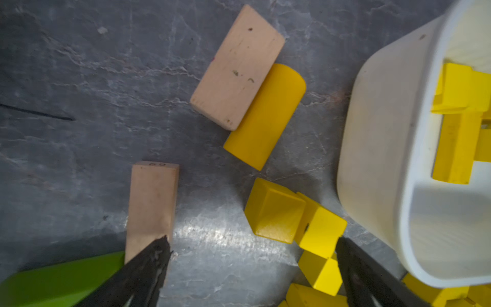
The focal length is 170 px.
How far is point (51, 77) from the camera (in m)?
0.099
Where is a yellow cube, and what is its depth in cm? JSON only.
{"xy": [302, 296], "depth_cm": 14.1}
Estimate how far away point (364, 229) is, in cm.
17.2
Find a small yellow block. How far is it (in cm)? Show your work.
Position in the image: (321, 226)
Opposite edges: (301, 247), (323, 207)
Size in pixels = √((323 − 301)² + (247 − 207)²) = 46 px
Actual size ≈ 3.0 cm
Distance from the camera = focal length × actual size / size in pixels = 170 × 3.0 / 46 = 11.1 cm
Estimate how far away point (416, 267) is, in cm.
9.4
